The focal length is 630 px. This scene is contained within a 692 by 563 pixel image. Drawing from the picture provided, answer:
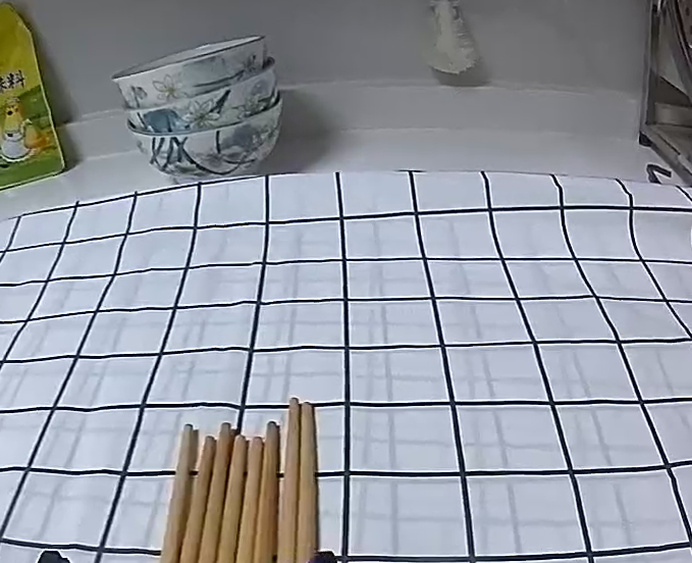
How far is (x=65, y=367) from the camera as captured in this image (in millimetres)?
295

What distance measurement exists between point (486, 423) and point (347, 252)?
14.7 cm

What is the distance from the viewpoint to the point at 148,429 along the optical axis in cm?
25.9

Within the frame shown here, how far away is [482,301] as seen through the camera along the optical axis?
32.9 centimetres

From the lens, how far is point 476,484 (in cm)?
23.2

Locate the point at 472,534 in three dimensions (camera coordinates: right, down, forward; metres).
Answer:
(0.049, 0.088, 0.213)

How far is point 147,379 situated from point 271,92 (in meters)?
0.24

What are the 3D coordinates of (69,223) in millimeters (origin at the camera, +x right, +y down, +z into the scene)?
(-188, -46, 408)

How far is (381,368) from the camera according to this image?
0.29 m

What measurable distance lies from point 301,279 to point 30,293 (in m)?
0.17

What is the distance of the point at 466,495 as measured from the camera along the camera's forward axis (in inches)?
8.97

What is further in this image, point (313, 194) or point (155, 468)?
point (313, 194)

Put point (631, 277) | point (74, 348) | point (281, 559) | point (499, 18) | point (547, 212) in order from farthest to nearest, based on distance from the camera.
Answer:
point (499, 18), point (547, 212), point (631, 277), point (74, 348), point (281, 559)

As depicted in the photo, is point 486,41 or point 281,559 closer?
point 281,559

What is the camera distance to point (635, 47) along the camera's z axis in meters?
0.50

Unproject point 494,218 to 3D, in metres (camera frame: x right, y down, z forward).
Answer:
(0.093, -0.041, 0.382)

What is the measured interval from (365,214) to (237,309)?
0.11 metres

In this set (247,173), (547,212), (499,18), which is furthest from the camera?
(499,18)

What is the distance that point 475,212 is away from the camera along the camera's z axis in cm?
38.4

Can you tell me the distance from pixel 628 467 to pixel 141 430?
0.21m

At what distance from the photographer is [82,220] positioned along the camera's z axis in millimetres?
408

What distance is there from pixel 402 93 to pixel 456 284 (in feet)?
0.81

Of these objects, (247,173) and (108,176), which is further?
(108,176)
